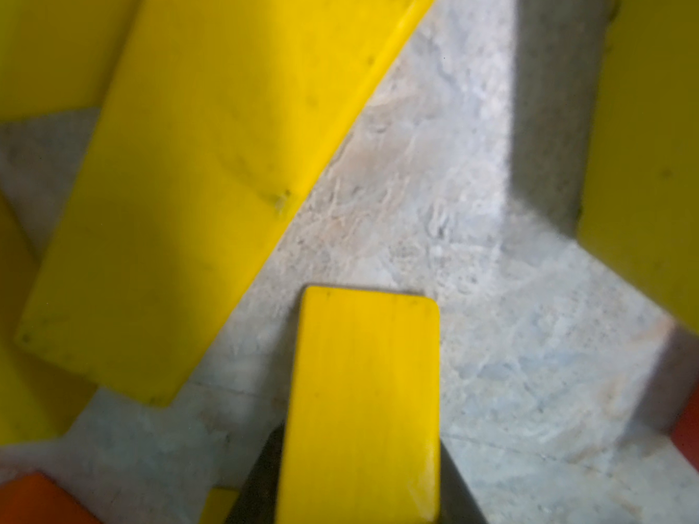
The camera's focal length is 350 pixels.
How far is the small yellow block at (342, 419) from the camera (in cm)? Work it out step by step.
Actual span ≈ 2.9 cm
Edge pixels: (288, 416), (438, 426)
Span in the image = sqrt((438 - 288)^2 + (426 - 416)^2) = 150 px
Distance = focal length * actual span / span in the image = 350 * 2.9 / 150 = 6.8 cm
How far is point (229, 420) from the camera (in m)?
0.093
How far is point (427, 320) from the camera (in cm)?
7.3
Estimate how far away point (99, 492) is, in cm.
10.3
